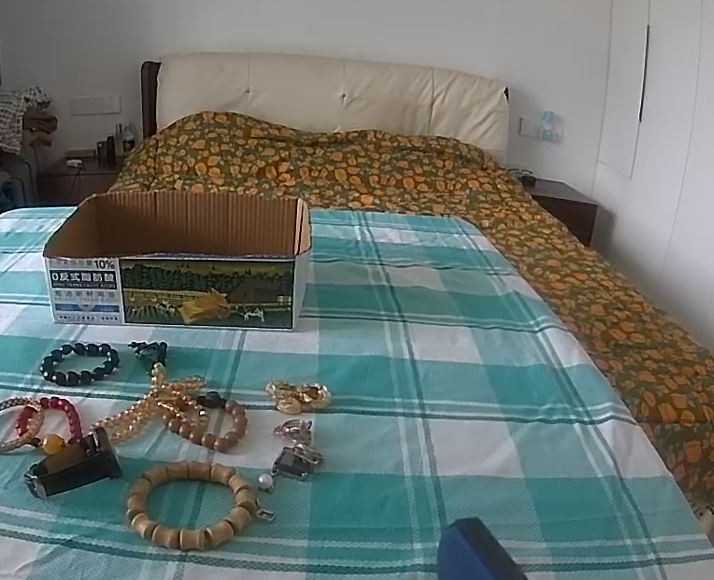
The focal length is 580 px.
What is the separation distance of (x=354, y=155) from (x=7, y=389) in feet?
6.813

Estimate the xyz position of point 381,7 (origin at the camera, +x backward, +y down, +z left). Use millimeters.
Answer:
(-2511, -1335, -188)

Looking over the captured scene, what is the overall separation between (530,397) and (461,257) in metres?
0.366

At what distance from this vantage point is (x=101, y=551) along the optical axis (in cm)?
31.6

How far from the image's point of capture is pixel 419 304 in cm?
71.6

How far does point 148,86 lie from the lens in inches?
96.73

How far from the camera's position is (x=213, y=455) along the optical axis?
42.2cm

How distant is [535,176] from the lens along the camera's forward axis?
2937mm

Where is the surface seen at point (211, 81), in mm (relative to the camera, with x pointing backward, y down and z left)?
(-2414, -948, 605)

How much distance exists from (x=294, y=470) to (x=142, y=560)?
0.135 metres

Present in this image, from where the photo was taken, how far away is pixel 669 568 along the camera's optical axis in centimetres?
35.9

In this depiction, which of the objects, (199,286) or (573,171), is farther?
(573,171)

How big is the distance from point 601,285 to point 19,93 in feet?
8.369

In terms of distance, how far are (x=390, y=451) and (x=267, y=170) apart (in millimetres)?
1933

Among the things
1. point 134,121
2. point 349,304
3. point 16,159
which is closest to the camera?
point 349,304

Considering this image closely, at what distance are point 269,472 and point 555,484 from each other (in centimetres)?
23.6

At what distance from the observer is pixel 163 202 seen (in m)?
0.730

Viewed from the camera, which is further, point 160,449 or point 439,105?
point 439,105

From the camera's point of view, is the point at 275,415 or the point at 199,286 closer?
the point at 275,415

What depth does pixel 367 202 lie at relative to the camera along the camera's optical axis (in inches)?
83.16

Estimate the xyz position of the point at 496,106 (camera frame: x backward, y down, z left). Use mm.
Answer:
(-2610, -866, -700)

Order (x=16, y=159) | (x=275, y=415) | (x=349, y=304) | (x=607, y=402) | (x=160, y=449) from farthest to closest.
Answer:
(x=16, y=159), (x=349, y=304), (x=607, y=402), (x=275, y=415), (x=160, y=449)

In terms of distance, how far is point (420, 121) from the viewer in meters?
2.580
